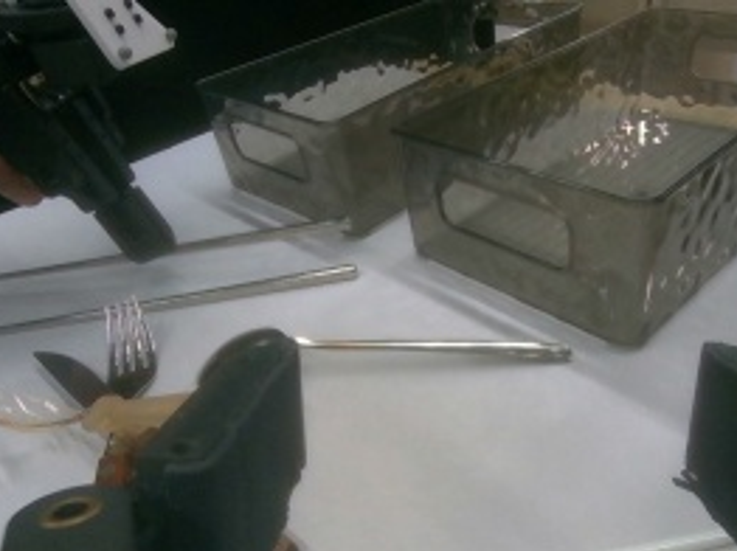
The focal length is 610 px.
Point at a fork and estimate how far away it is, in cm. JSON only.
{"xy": [133, 366], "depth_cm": 31.1}
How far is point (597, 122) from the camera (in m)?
0.447
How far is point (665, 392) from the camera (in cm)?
26.0
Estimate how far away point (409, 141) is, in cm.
30.8
